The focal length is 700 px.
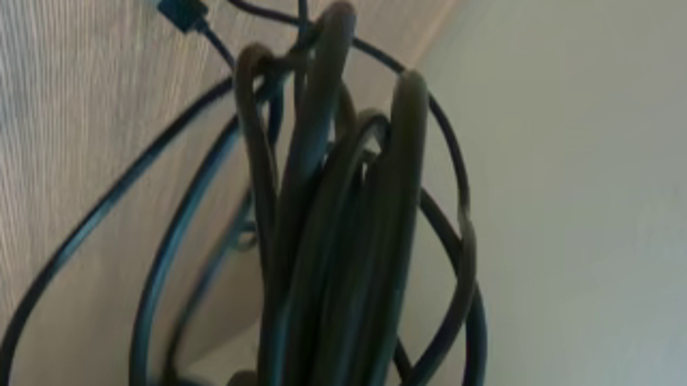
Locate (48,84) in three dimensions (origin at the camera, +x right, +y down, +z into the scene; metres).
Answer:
(-0.126, -0.046, 0.285)

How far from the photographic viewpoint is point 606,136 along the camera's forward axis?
1.612ft

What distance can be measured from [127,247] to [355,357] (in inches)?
17.54

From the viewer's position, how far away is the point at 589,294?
22.46 inches

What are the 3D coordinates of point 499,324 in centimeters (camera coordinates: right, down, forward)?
(14.4, 12.3, 67.2)

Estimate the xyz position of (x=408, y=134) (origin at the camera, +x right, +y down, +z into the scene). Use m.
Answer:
(0.007, -0.007, 0.077)

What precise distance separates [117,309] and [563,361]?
1.272 ft

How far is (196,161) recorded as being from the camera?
1.447 feet

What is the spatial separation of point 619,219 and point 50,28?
1.349 feet

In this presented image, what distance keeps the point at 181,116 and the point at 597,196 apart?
31.9 cm

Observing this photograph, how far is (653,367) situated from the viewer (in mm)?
558

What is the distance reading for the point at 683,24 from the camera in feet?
1.369

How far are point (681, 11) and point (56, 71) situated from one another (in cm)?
34.8

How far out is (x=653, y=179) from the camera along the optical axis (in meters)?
0.481

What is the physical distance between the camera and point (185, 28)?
0.310m

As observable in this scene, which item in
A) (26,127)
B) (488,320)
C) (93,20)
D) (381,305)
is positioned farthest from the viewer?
(488,320)

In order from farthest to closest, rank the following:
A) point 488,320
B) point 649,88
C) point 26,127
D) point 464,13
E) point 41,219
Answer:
point 488,320 > point 464,13 > point 649,88 > point 41,219 > point 26,127

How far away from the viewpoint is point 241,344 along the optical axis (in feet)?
3.350

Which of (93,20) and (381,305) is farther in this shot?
(93,20)

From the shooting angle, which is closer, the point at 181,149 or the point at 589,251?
the point at 181,149

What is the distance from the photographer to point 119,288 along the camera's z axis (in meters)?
0.540

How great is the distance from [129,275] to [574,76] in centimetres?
35.9

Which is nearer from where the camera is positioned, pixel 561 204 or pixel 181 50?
pixel 181 50
